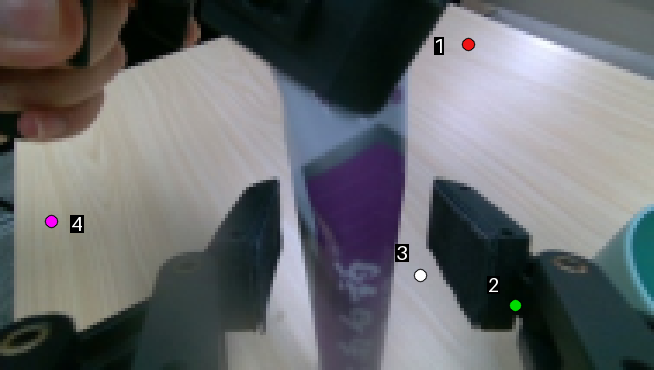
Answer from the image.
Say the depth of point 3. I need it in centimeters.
22.7

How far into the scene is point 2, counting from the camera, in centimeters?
7.8

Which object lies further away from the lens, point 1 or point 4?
point 1

